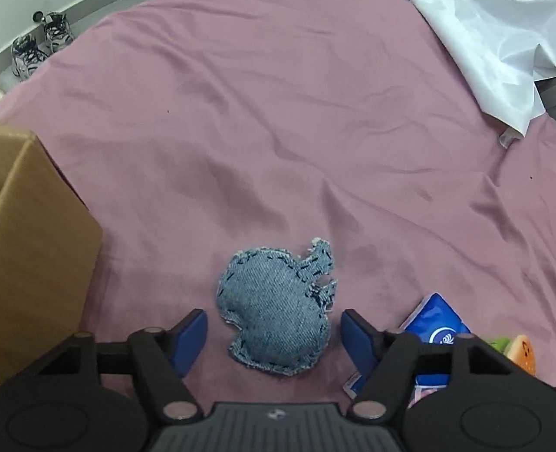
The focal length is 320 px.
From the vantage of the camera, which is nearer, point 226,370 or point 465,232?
point 226,370

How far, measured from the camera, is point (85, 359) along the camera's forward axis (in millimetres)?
71

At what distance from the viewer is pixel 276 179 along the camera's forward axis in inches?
7.32

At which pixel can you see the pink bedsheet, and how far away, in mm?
[279,123], 210 mm

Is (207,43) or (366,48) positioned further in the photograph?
(366,48)

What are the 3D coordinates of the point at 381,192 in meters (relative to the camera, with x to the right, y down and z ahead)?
(0.067, -0.022, 0.201)

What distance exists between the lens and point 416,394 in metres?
0.13

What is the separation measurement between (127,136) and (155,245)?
0.254 feet

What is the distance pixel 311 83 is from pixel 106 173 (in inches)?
6.41

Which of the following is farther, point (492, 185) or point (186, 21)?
point (186, 21)

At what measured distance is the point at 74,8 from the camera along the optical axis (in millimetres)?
831

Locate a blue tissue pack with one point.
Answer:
[435,335]

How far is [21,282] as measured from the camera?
8.4 centimetres

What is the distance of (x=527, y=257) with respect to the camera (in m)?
0.21

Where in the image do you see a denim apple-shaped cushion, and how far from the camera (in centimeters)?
(275, 318), 14.5 centimeters

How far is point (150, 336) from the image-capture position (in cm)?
9.3

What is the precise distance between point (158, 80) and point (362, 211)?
0.17m

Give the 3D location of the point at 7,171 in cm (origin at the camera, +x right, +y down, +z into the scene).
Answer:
(-10.7, -2.3, 9.3)

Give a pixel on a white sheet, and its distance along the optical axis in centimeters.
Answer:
(492, 23), 36.9 centimeters

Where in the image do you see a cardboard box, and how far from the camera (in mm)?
[23,231], 83 mm

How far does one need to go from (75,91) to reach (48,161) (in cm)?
14.8

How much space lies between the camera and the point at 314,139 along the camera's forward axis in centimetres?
21.0
